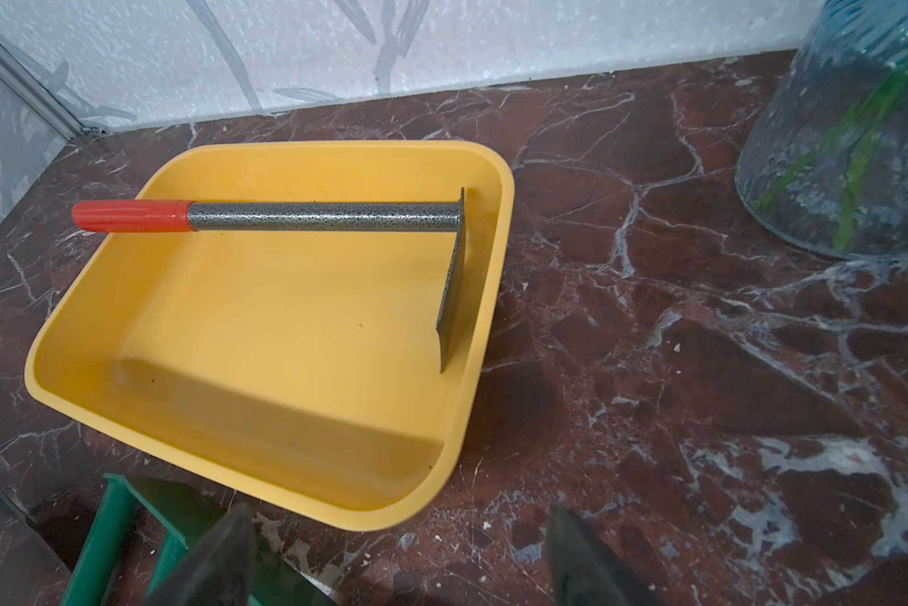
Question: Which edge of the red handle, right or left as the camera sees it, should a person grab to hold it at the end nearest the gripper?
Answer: Right.

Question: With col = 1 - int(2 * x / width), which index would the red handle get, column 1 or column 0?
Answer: Column 1.

